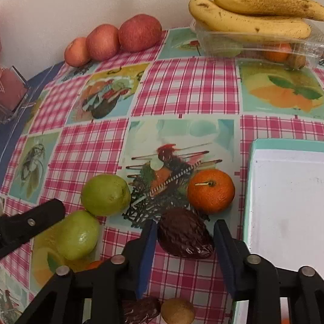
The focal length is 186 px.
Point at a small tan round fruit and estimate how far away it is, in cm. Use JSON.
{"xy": [177, 312], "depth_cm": 10.6}
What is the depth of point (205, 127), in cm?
17.6
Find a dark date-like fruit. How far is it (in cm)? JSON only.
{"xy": [140, 311], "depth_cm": 11.2}
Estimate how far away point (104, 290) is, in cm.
5.6
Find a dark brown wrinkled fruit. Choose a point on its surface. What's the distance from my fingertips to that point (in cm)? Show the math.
Where the fingertips would meet: at (184, 228), depth ≈ 12.9 cm
Dark brown wrinkled fruit: at (184, 236), depth ≈ 11.3 cm
Forward = object depth - fingertip depth = 11.3 - 12.9 = -1.6 cm
Right of the fingertips ≈ 0.0 cm
Down from the fingertips ≈ 0.1 cm
Straight-line distance = sqrt(forward^2 + right^2 + down^2) = sqrt((-1.6)^2 + 0.0^2 + 0.1^2) = 1.6 cm
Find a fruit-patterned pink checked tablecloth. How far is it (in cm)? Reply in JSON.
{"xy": [184, 89], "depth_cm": 19.8}
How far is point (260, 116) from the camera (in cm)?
16.6
